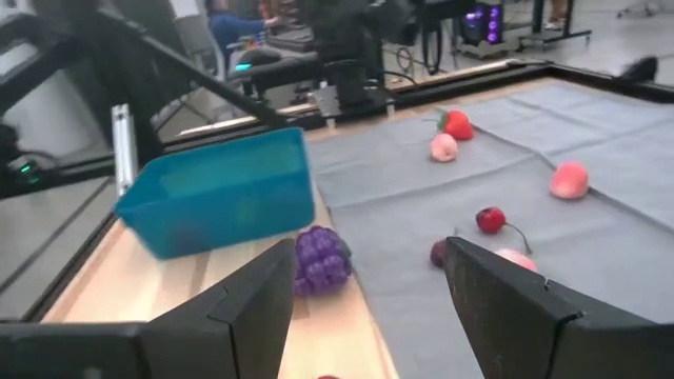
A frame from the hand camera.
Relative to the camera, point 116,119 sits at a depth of 521 mm.
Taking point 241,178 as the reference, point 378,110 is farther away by 167 mm.
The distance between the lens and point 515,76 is 623 mm.
